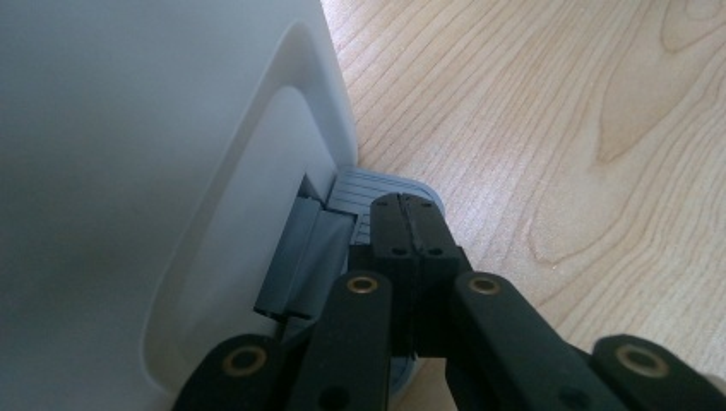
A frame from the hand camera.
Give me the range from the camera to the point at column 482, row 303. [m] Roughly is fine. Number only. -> 0.06
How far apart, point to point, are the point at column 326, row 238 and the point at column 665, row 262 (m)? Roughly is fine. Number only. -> 0.10
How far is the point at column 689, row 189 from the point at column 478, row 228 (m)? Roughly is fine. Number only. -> 0.07
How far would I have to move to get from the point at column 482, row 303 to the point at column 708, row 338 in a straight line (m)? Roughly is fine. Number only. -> 0.08
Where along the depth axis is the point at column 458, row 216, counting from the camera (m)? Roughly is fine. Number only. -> 0.13
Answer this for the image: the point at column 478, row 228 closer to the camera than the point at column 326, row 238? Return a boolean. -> false
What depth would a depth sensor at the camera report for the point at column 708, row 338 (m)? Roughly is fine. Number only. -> 0.10
